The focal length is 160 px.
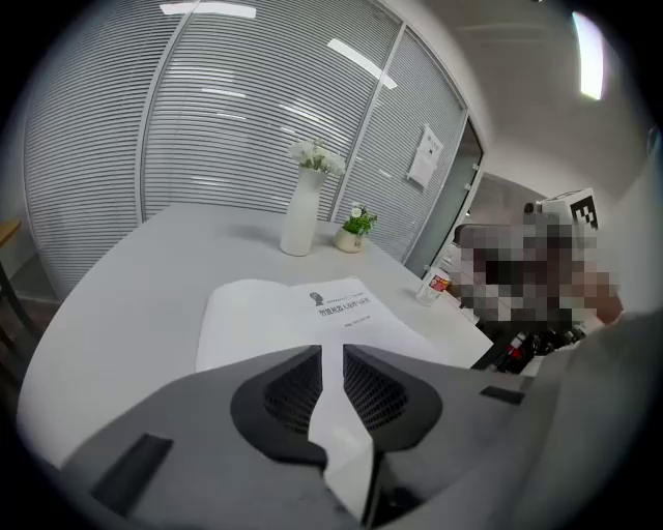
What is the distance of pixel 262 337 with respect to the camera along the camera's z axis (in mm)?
203

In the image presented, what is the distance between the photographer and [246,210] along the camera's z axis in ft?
2.349

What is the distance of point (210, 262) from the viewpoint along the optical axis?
0.301 meters

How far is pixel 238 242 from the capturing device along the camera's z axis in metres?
0.414

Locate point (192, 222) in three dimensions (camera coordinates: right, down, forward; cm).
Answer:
(-49.7, -15.8, 43.1)

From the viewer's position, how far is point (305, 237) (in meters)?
0.435

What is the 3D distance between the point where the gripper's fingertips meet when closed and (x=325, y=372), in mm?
114

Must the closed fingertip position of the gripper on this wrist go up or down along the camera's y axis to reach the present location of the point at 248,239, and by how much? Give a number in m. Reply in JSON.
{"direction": "up", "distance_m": 0.137}

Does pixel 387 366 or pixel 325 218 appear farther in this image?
pixel 325 218

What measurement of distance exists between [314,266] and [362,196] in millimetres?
837

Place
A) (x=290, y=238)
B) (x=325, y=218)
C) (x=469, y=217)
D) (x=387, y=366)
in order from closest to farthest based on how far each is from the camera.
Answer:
(x=387, y=366) → (x=290, y=238) → (x=325, y=218) → (x=469, y=217)

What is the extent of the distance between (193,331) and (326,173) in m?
0.424

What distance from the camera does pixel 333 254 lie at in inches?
21.49

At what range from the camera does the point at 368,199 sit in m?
1.085

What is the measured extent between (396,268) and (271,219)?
0.595m

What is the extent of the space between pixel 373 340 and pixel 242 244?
0.411m

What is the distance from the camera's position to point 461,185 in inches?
70.68

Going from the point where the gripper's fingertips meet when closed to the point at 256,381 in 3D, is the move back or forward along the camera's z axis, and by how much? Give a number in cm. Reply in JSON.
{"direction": "back", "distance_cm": 5.4}

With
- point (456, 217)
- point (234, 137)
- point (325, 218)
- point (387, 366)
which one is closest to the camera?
point (387, 366)

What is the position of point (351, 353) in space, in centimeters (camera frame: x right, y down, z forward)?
(1.3, 5.9, 9.8)

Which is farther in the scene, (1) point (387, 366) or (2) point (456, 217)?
(2) point (456, 217)

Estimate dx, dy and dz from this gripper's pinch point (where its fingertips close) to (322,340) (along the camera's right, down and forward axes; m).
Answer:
(-0.023, 0.058, 0.114)

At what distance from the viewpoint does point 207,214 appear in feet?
1.725

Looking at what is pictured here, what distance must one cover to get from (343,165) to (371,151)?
73.8cm

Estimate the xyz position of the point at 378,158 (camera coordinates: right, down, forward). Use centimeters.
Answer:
(31.6, -74.4, 92.9)

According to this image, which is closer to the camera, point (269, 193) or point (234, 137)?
point (234, 137)

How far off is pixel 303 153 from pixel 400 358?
0.402 metres
